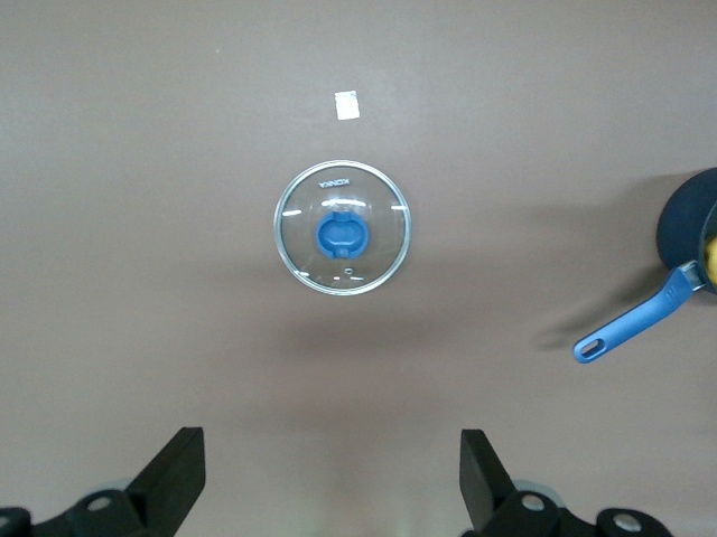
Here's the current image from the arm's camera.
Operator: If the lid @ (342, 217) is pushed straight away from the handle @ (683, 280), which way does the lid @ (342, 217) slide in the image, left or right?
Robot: left
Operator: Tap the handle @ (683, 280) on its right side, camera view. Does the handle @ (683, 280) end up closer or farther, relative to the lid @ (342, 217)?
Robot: closer
